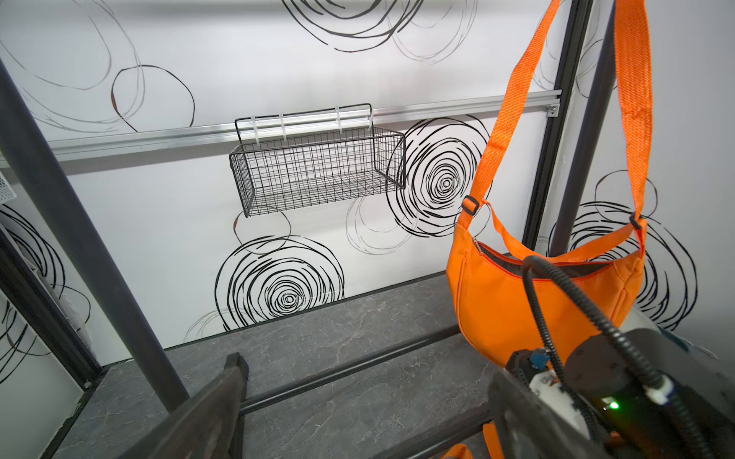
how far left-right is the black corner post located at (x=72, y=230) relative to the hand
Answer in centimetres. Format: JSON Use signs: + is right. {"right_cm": -22.5}
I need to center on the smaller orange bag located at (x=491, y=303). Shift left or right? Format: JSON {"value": "right"}
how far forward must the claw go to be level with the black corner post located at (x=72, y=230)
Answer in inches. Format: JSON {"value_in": 4.5}
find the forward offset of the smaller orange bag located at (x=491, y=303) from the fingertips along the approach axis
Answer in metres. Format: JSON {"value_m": 0.230}
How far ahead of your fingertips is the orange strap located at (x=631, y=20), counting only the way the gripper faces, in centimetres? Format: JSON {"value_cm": 26.9}
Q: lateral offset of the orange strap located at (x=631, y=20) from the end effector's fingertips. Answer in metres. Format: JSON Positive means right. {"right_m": 0.278}
